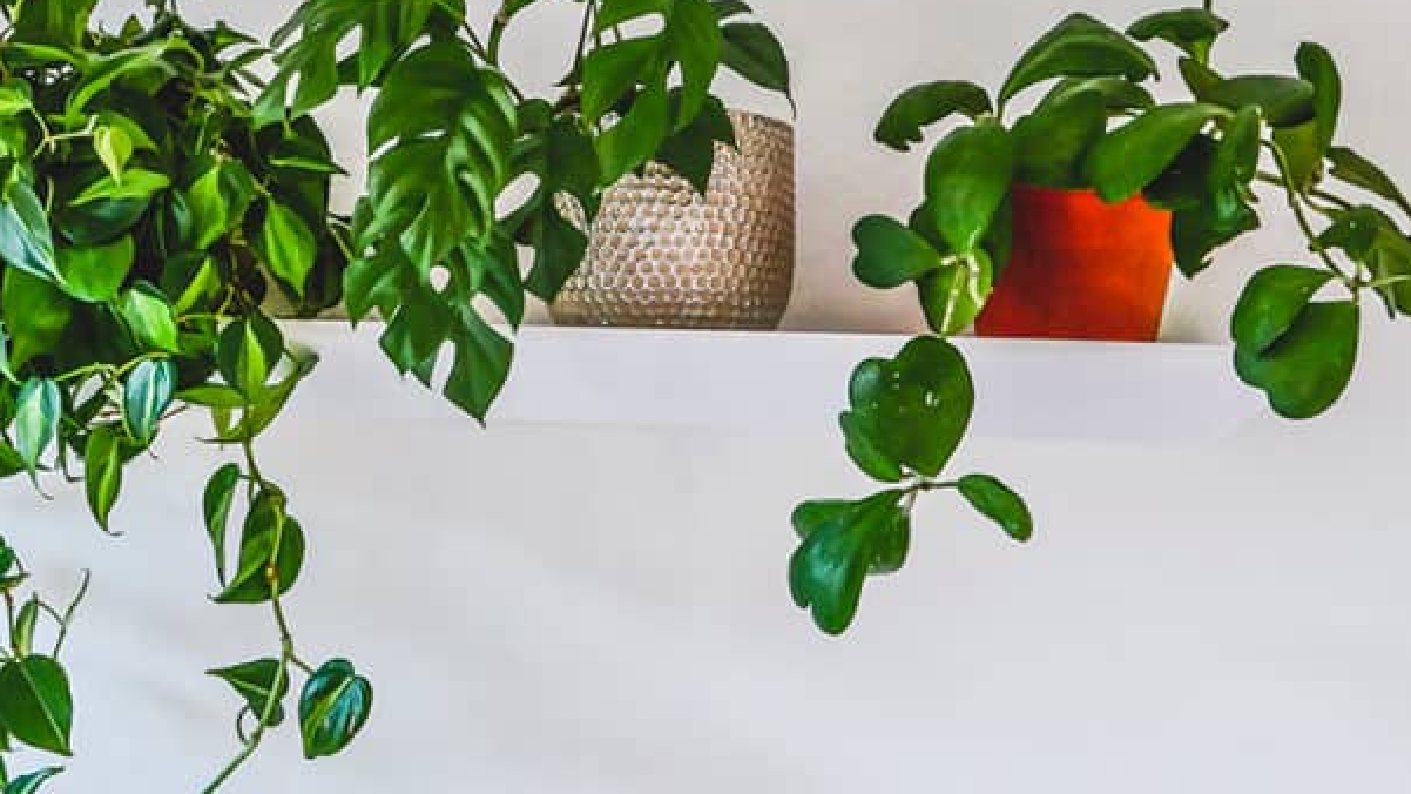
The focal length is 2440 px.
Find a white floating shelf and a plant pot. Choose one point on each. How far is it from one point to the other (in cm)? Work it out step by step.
White floating shelf: at (794, 379), depth ~ 144.7 cm
Plant pot: at (696, 243), depth ~ 148.2 cm
Difference in the image plane ~ 10.0 cm
Depth difference = 148.2 - 144.7 = 3.5 cm
Total distance = sqrt(difference in the image plane**2 + depth difference**2) = sqrt(10.0**2 + 3.5**2) = 10.6 cm
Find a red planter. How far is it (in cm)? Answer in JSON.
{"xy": [1081, 268], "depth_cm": 144.5}
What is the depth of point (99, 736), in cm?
174.3
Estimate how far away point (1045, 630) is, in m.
1.690
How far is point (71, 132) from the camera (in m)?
1.410
